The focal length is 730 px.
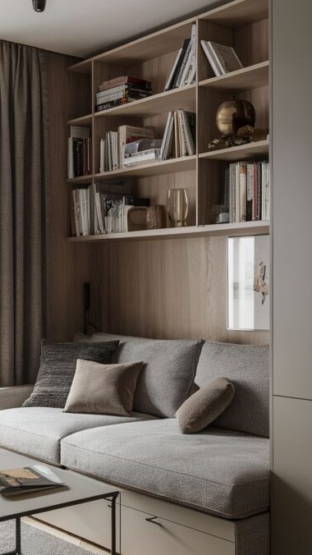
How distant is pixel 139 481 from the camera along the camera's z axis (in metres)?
2.95

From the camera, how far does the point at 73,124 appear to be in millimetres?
4746

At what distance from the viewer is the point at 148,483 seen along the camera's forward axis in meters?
2.91

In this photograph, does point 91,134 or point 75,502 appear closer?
point 75,502

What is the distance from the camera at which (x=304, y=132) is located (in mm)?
2698

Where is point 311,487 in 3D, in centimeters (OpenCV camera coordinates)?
(57, 76, 264)

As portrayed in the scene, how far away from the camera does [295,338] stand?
8.91 feet

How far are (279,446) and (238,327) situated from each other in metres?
1.19

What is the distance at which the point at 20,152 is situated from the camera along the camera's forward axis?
449 cm

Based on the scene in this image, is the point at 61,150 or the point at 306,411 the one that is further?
the point at 61,150

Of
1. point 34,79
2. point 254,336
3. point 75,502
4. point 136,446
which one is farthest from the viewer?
point 34,79

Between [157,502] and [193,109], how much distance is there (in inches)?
88.6

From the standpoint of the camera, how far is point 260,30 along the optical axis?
3738 mm

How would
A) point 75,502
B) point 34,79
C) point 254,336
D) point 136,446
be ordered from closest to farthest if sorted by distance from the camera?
point 75,502 < point 136,446 < point 254,336 < point 34,79

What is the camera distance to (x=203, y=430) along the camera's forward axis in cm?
338

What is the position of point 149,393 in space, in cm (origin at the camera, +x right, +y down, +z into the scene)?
(-4, 62, 385)

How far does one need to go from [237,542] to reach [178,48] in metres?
2.78

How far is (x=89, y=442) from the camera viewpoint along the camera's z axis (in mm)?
3281

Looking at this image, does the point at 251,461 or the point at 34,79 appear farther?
the point at 34,79

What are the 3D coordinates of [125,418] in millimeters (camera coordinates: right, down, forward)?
(-159, 728, 3741)

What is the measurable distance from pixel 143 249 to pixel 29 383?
109 centimetres

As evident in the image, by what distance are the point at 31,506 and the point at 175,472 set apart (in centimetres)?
60

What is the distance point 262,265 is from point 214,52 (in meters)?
1.09
